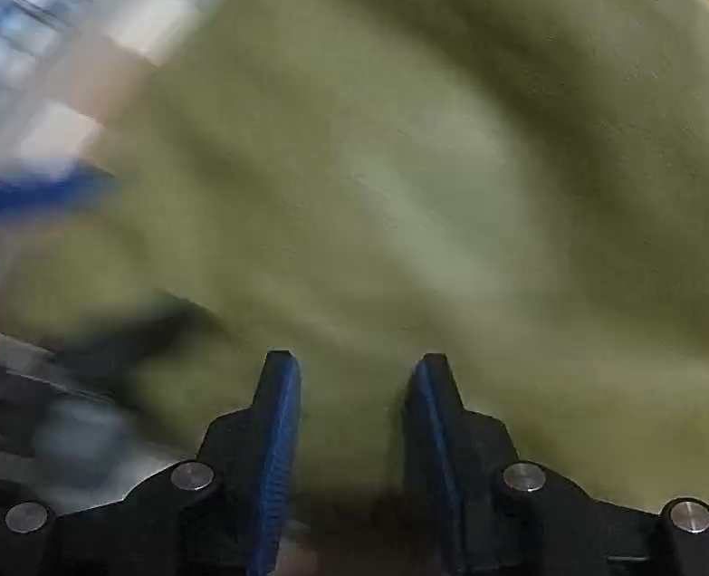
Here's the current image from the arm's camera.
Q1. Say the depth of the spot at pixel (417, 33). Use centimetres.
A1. 12.9

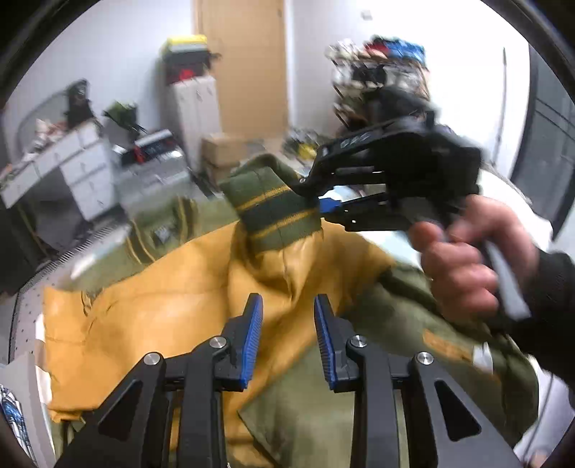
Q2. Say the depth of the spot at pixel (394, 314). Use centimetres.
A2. 21.1

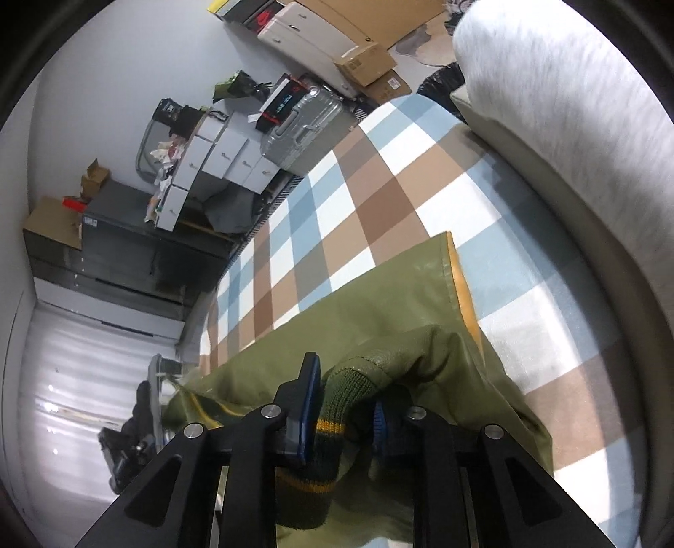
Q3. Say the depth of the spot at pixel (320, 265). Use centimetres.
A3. 32.2

